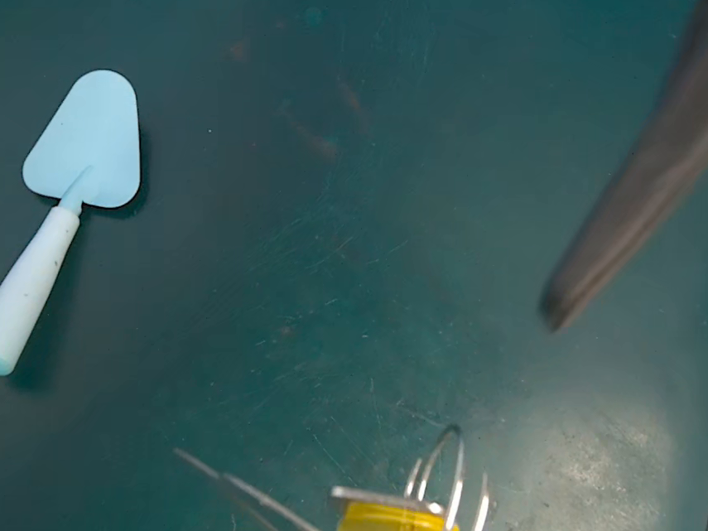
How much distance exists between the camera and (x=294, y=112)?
425 millimetres

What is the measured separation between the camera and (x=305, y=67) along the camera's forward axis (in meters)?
0.443

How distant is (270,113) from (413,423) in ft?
0.770

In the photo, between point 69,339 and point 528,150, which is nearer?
point 69,339

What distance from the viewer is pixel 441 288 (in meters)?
0.375

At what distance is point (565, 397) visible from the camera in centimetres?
35.1

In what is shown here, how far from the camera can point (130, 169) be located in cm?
38.2

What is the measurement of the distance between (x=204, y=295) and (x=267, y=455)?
10.3 cm

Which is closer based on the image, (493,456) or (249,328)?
(493,456)

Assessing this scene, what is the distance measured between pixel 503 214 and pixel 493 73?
0.408ft

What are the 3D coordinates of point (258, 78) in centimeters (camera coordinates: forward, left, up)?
(43.5, 7.1, 13.0)

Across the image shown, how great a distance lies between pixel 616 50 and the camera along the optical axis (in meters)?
0.481

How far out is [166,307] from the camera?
356mm

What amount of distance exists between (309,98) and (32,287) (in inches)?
8.72

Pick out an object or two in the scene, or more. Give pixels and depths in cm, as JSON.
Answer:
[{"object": "light blue toy shovel", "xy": [87, 146], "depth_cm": 38.5}]

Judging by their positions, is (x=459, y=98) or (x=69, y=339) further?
(x=459, y=98)

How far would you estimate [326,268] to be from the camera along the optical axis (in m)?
0.374

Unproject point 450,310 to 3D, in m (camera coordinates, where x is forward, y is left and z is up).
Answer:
(0.369, -0.065, -0.030)
